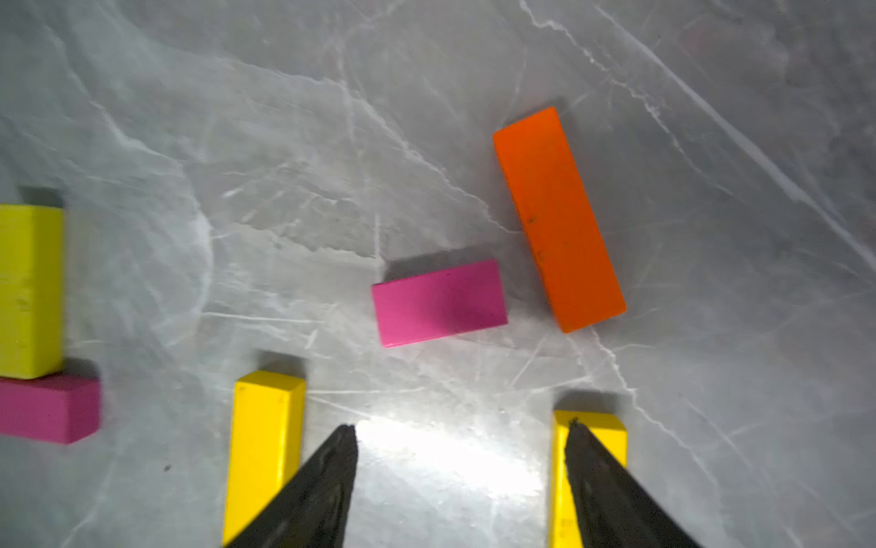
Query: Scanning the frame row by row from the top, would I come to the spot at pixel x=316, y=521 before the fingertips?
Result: no
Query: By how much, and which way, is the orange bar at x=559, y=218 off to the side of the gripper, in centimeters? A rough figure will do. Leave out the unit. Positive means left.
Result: -5
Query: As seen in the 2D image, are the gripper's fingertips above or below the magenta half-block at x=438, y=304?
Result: below
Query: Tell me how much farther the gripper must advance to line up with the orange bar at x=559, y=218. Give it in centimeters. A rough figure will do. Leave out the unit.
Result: 7
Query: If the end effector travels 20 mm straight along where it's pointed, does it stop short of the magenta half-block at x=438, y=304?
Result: yes
